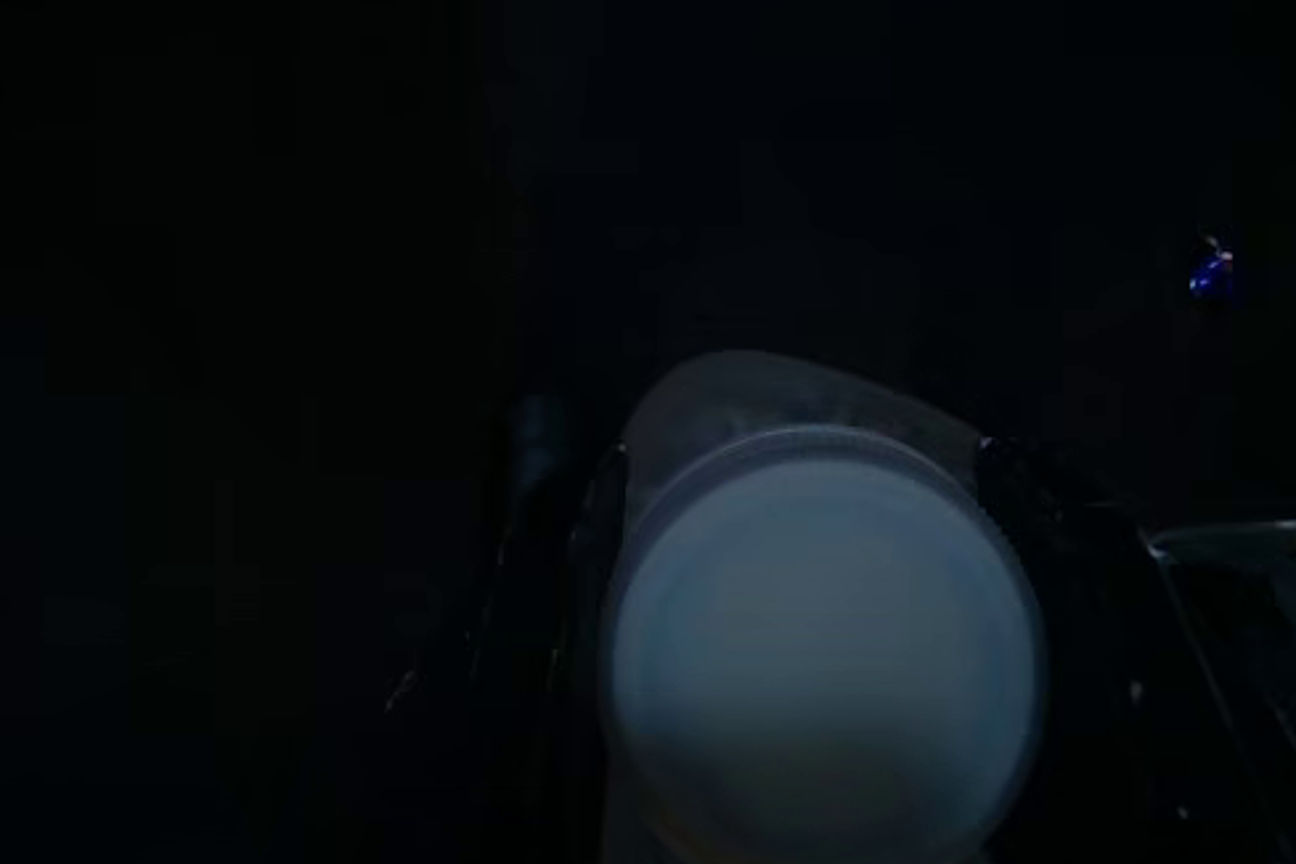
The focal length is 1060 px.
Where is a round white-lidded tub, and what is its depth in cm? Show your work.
Position in the image: (825, 682)
Edges: (602, 663), (1042, 663)
Span in pixels = 1042 - 602 = 440 px
Physical span ≈ 3.3 cm
Depth = focal length × physical span / span in pixels = 1060 × 3.3 / 440 = 8.0 cm
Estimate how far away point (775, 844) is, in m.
0.077
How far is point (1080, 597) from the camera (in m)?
0.080
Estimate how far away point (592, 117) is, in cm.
57.3
